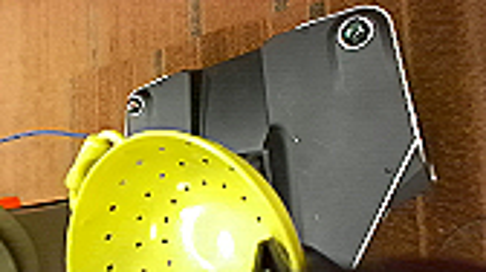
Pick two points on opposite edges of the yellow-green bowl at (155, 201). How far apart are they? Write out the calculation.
Actual size: about 10.4 cm
Edge pixels: (70, 201), (279, 201)
Size in pixels = 279 - 70 = 209 px
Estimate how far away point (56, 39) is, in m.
1.404
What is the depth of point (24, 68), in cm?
155.6
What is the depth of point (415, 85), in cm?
62.0
